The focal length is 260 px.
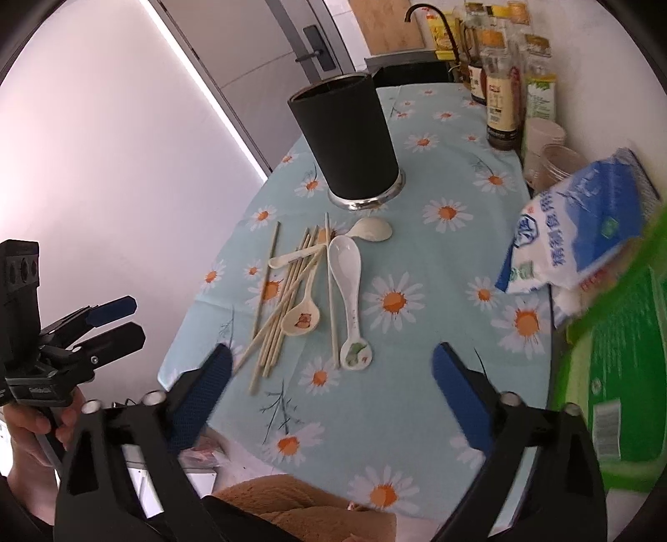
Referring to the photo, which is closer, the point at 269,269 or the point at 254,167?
the point at 269,269

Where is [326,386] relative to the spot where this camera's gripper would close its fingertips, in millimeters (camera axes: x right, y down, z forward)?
(-5, 66, 95)

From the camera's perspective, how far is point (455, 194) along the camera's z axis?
0.295m

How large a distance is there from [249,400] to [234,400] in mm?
20

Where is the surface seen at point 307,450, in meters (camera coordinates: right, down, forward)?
(-0.021, 0.158, 0.194)

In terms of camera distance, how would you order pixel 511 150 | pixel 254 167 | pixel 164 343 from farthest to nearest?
pixel 254 167 > pixel 164 343 > pixel 511 150

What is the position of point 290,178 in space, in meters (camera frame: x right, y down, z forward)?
(-0.075, -0.182, 0.447)

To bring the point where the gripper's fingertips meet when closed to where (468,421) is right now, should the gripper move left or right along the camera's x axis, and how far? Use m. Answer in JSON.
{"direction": "right", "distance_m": 0.045}

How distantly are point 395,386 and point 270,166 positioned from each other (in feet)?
6.104

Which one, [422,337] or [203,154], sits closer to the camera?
[422,337]

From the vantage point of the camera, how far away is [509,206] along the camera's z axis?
25.5 centimetres

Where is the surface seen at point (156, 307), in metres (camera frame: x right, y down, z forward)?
(-1.036, 0.180, 1.258)

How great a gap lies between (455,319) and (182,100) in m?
1.770

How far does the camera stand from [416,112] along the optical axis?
454 millimetres

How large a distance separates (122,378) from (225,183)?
1.446 m

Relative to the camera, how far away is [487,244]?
242 mm

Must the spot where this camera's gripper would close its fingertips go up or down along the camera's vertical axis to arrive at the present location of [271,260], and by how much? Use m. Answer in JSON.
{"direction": "up", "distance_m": 0.056}

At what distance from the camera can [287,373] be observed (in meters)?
0.246

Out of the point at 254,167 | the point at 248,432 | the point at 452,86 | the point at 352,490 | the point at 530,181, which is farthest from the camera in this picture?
the point at 254,167

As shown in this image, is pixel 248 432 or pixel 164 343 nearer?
pixel 248 432

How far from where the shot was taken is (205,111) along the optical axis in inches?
50.33

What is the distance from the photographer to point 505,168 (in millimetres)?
287

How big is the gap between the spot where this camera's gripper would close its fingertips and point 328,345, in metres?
0.122

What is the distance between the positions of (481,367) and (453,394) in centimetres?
13.6

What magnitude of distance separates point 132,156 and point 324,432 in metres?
1.527

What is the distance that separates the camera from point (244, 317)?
30.4 centimetres

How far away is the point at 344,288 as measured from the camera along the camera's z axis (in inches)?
10.62
